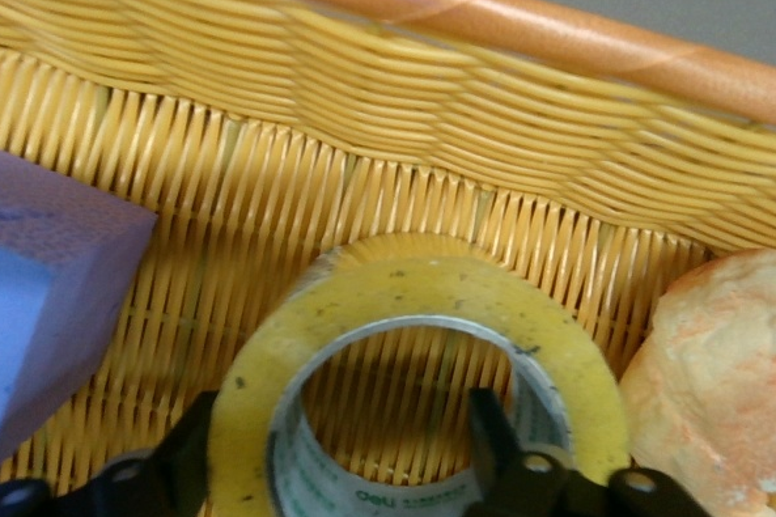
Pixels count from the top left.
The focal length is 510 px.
Question: After rotating the picture a whole turn, is the tape @ 353,297 on the right or left of the tan bread-like toy @ 726,390?
A: right
B: left
Answer: B

Question: From the camera, which is not to the left of the other, the tan bread-like toy @ 726,390 or the tape @ 353,297?
A: the tape
B: the tan bread-like toy
Answer: B

Question: Looking from the bottom of the picture upward, is the tape @ 353,297 seen later than the tan bread-like toy @ 726,390?
A: yes
B: no
Answer: A

